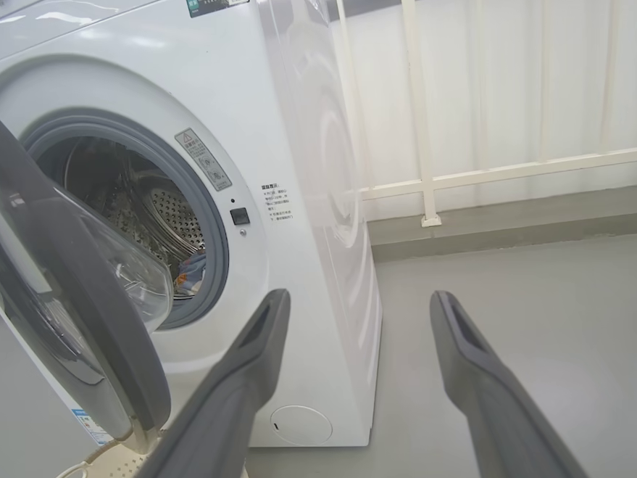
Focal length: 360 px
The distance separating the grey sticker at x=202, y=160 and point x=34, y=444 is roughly 86.6 centimeters.
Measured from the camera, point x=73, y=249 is 25.1 centimeters away.
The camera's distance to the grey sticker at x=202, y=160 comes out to 44.9 centimeters.
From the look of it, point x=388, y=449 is 58.8 centimeters from the camera.
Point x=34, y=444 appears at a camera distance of 83.9 centimeters.
